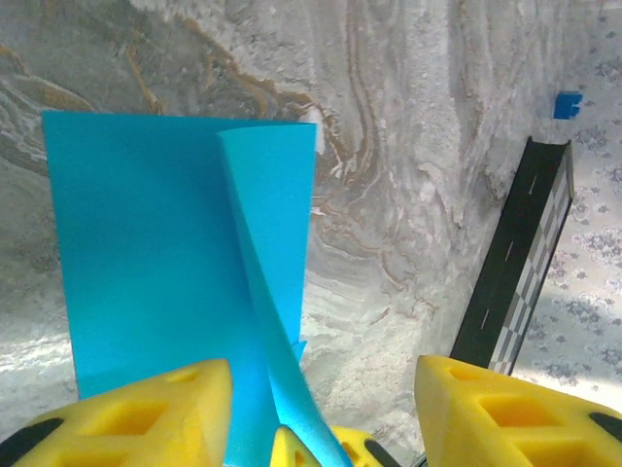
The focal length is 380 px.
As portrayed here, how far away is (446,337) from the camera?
396 mm

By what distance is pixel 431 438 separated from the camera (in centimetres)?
8.3

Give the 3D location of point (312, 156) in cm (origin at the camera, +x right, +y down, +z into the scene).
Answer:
(-0.1, -3.3, 16.4)

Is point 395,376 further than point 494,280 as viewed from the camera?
No

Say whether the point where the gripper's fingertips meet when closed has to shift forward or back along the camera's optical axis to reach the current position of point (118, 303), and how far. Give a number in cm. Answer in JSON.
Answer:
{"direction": "forward", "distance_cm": 2.2}

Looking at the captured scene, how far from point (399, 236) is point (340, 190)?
0.080m

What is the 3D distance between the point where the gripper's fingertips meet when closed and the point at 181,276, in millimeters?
61

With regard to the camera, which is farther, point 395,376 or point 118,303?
point 395,376

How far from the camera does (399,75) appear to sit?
204 mm

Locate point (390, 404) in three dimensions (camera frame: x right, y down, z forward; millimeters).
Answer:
(63, 144, 321)

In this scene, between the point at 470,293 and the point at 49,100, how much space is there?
42.0cm

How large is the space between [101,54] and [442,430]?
0.119 meters

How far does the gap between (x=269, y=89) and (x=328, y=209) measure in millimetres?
66

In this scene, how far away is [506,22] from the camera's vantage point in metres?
0.300

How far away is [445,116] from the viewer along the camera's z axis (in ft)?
0.850

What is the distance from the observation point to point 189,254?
0.417 ft

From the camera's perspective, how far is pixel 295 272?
177 millimetres

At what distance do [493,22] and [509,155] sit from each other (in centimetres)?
15.9

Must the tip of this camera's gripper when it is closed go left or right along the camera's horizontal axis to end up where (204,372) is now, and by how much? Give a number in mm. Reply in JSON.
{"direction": "left", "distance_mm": 25}

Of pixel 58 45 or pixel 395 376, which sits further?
pixel 395 376

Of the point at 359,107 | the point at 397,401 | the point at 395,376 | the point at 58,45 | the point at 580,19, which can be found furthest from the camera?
the point at 580,19

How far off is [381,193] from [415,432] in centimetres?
30.5

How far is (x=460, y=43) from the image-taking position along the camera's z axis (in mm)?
247

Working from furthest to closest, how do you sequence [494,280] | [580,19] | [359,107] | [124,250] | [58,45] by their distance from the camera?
1. [580,19]
2. [494,280]
3. [359,107]
4. [124,250]
5. [58,45]

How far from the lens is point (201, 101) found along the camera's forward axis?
4.77 inches

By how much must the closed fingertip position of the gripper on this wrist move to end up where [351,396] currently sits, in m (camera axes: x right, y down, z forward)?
(0.023, 0.076, 0.168)

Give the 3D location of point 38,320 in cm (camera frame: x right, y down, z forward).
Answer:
(-7.5, 2.3, 10.1)
